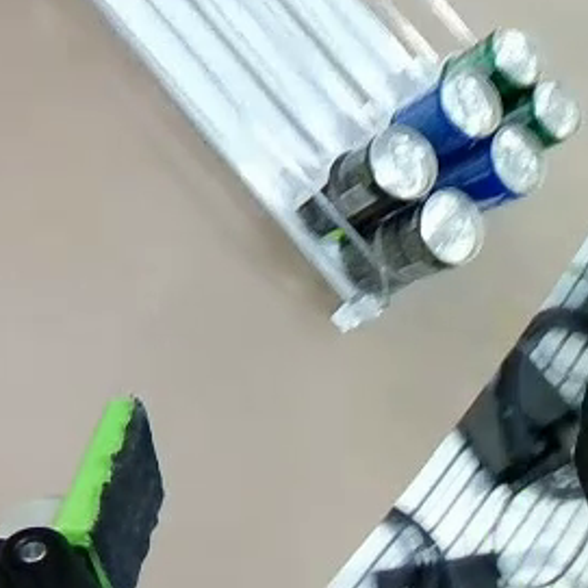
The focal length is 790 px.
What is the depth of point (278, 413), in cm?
55.9
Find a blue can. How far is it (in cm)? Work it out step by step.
Pixel: (456, 116)
Edge pixels: (428, 137), (491, 84)
Span in pixels = sqrt((491 - 428)^2 + (137 - 84)^2) = 82 px
True span: about 6.1 cm
Depth = focal length * true span / span in pixels = 790 * 6.1 / 82 = 58.8 cm
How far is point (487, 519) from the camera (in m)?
0.774
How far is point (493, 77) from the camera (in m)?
0.586
